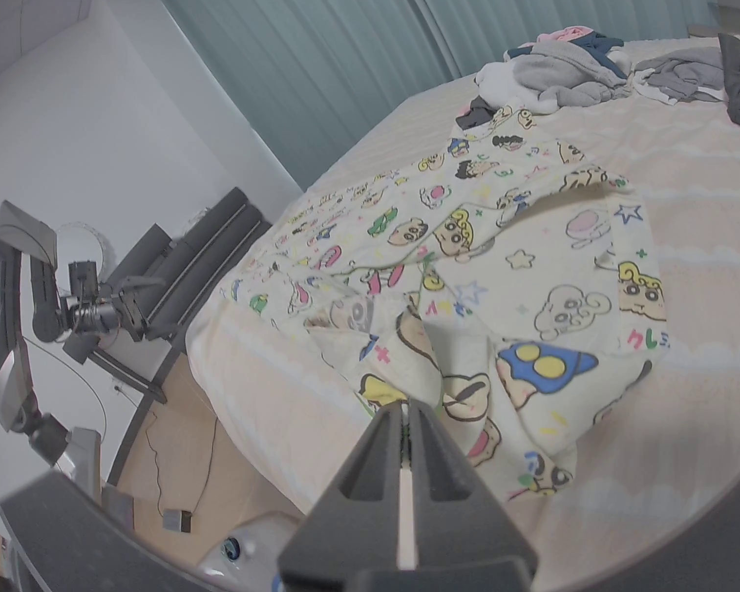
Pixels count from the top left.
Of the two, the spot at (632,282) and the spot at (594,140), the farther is the spot at (594,140).
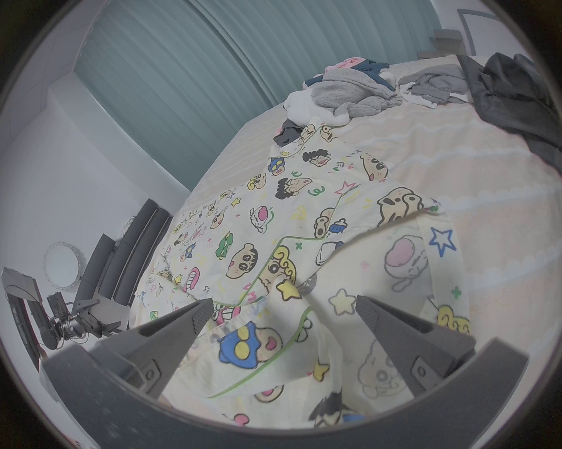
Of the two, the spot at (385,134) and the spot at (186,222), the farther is the spot at (186,222).
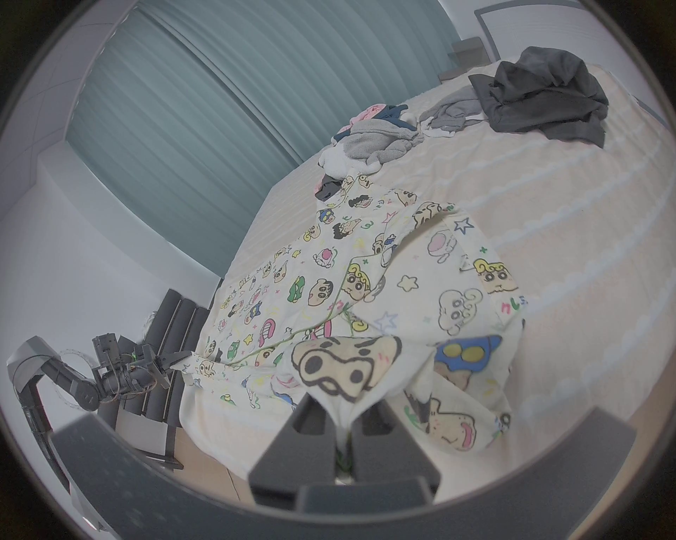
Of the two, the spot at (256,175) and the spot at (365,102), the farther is the spot at (256,175).
